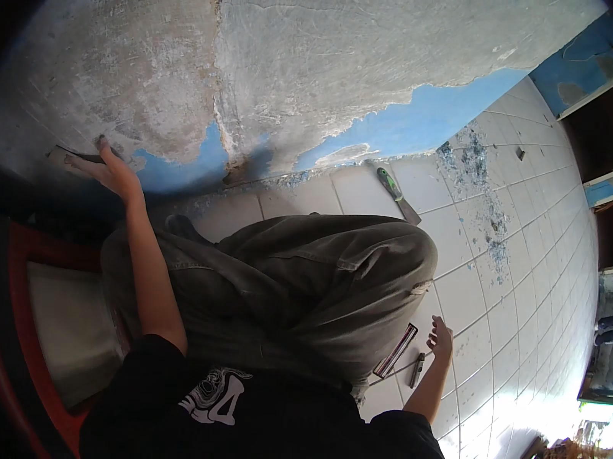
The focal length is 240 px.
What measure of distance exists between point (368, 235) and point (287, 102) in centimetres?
25.5

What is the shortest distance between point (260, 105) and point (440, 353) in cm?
61.1

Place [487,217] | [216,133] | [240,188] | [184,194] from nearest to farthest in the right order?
[216,133]
[184,194]
[240,188]
[487,217]

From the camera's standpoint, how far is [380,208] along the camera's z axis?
0.636 meters

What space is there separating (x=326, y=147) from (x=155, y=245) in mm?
425

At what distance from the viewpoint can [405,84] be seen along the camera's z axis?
1.152ft

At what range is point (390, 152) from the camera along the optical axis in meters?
0.661

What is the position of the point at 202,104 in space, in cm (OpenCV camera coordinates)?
(-15.4, -18.0, 28.4)

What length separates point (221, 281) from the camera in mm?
390

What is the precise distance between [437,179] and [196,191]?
73.9 centimetres

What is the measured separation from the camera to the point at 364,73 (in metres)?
0.310

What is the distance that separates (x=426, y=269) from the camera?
1.112 feet

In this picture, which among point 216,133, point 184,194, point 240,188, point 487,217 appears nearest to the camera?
point 216,133

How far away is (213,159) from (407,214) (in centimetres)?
53.5

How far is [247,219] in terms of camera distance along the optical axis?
0.576 metres

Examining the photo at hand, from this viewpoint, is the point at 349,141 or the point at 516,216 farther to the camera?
the point at 516,216

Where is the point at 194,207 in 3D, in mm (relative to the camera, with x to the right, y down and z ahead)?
(-295, -57, 572)

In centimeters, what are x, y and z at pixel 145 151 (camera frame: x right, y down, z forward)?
(-28.2, -13.5, 32.6)

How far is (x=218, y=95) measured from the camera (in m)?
0.281

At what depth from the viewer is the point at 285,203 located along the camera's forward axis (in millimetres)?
608

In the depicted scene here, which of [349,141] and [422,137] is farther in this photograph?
[422,137]

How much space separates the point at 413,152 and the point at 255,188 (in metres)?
0.519

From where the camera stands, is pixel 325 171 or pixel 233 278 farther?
pixel 325 171
